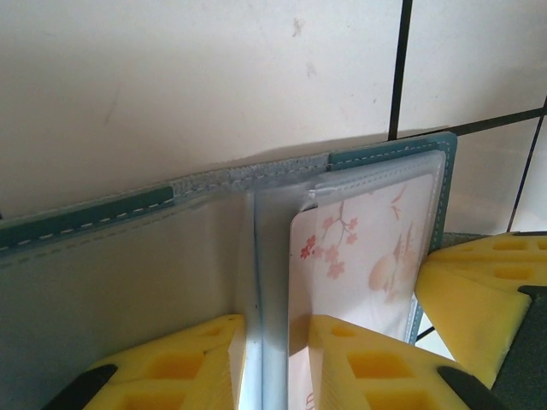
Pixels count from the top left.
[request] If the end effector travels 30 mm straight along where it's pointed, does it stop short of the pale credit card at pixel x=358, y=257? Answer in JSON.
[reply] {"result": false}
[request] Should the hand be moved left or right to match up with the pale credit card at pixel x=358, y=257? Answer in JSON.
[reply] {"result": "right"}
